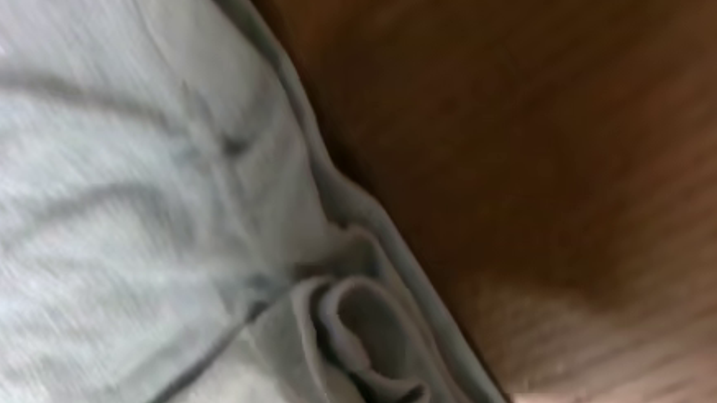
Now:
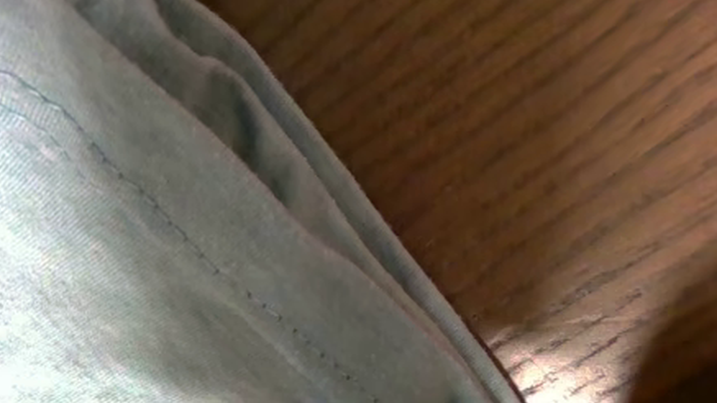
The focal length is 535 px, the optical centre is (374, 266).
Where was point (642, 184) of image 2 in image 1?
out of view
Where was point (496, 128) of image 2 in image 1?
out of view
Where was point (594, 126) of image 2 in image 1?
out of view
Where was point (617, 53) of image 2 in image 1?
out of view
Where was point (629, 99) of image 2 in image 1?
out of view
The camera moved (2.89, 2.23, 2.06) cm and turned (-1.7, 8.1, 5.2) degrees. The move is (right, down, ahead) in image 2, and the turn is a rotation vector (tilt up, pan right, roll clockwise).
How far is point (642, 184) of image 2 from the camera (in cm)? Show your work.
Same point in image 1: out of view, so can't triangulate
Depth ≈ 8.1 cm
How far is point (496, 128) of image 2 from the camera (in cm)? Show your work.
Same point in image 1: out of view, so can't triangulate
Depth ≈ 8.1 cm
